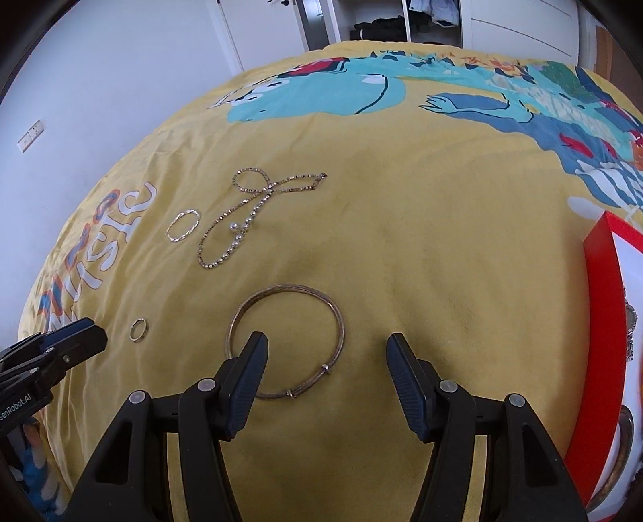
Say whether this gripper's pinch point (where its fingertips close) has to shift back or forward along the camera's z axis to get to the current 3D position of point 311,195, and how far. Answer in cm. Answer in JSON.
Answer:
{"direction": "forward", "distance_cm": 5.4}

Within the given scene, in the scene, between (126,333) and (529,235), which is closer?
(529,235)

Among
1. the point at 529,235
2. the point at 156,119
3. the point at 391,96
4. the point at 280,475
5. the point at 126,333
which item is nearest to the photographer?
the point at 280,475

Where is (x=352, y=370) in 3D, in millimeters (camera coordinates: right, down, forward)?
(12, 47, 115)

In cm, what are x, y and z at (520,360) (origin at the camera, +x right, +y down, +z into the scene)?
(9.9, 4.4, 9.3)

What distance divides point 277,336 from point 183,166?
11.34 inches

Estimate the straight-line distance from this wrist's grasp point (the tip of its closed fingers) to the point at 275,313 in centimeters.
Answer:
3.5

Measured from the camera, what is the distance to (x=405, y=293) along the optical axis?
0.129m

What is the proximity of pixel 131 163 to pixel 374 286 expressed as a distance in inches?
23.54

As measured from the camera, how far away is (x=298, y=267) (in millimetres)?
152

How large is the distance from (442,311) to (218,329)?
130 mm

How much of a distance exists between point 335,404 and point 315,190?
14.9 cm

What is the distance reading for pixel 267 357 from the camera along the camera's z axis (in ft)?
0.380

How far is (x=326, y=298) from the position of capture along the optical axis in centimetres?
13.7

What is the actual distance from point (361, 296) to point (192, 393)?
3.80 inches

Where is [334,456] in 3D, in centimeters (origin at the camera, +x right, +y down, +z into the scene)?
(0.3, 8.6, 9.3)

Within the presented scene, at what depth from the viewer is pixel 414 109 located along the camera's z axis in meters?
0.239

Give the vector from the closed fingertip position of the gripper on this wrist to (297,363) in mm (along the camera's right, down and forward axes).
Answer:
(-16, 10, -7)

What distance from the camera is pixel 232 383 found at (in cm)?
7.7

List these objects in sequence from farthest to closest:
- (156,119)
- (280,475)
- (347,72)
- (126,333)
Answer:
1. (156,119)
2. (347,72)
3. (126,333)
4. (280,475)

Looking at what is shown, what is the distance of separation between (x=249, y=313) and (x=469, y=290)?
0.419 feet

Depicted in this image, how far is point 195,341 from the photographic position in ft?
0.453

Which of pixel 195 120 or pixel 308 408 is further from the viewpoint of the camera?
pixel 195 120

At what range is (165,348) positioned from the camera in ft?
0.452

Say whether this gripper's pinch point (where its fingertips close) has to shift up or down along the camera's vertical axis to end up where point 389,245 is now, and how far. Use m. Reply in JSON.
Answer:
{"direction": "up", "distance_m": 0.054}

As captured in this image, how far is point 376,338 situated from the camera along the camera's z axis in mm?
121
